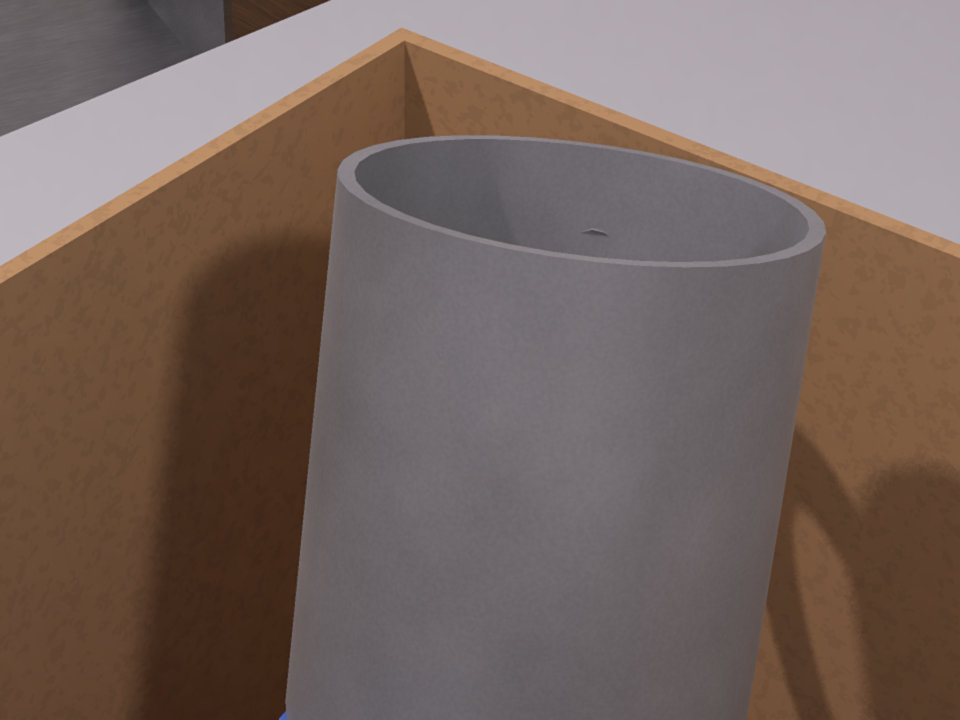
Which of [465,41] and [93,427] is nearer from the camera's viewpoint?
[93,427]

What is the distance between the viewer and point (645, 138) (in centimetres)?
53.6

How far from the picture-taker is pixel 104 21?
1.92 meters

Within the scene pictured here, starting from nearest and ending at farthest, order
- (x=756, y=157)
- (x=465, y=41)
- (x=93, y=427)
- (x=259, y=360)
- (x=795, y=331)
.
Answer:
(x=795, y=331) → (x=93, y=427) → (x=259, y=360) → (x=756, y=157) → (x=465, y=41)

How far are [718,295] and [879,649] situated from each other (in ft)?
0.60

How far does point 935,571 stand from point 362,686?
0.16m

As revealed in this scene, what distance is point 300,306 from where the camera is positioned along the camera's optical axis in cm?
57.4

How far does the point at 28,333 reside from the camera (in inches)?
19.58

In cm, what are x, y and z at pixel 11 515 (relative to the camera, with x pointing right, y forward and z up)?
(-9.9, 51.5, -3.3)

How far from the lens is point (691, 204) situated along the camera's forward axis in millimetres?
476

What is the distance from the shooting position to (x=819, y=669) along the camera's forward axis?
1.906 ft

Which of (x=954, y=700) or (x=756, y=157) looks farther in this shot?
(x=756, y=157)

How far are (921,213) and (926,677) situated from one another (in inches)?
15.26

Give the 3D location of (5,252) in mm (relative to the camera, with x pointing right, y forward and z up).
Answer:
(-172, 888, 39)

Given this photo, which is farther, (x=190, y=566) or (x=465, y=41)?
(x=465, y=41)

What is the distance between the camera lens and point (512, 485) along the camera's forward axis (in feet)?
1.35

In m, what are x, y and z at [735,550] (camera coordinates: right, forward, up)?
(0.045, 0.430, -0.034)

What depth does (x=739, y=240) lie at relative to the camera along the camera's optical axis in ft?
1.54

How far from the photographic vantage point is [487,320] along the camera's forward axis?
405 mm

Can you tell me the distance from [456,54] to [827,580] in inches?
5.84

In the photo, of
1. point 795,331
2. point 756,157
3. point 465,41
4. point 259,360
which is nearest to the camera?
point 795,331

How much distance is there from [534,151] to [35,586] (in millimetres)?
149

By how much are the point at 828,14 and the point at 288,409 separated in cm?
52.5
